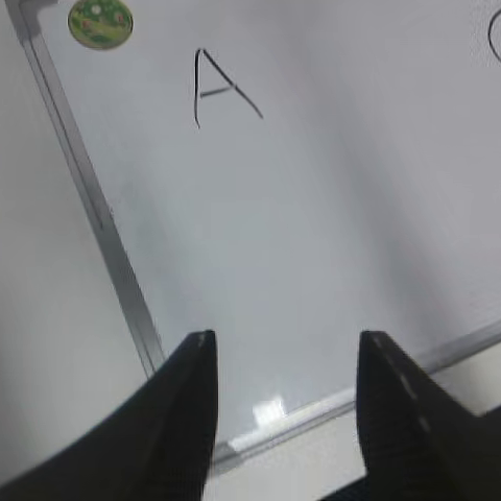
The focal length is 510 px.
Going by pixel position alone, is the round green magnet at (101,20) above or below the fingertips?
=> above
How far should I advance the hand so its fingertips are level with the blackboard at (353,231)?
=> 33.9 centimeters
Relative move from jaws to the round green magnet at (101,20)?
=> left: 15.6 centimeters; up: 8.5 centimeters; forward: 40.1 centimeters
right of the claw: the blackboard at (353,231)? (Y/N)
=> Y
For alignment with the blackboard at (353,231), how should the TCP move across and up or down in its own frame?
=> right: 7.2 centimeters; down: 9.4 centimeters
